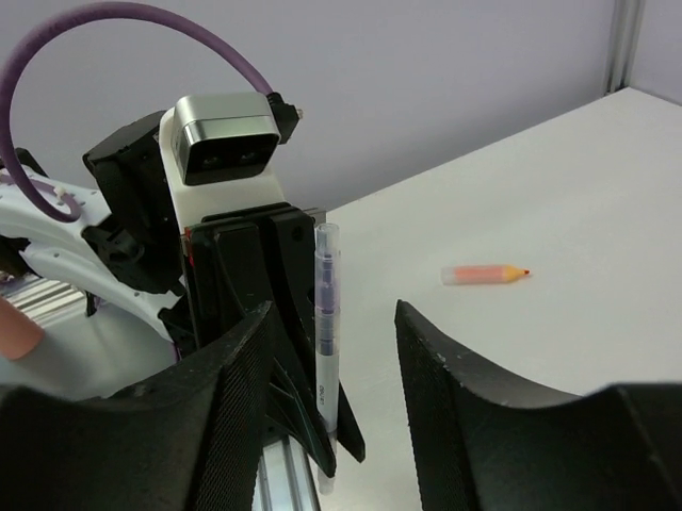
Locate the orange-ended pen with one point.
(485,275)

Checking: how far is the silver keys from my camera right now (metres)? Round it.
I can't see the silver keys here.

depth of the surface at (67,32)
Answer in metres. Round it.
Around 0.50 meters.

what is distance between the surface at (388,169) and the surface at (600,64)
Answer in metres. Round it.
About 0.42 meters.

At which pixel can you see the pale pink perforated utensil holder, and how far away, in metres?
I don't see the pale pink perforated utensil holder anywhere in the frame.

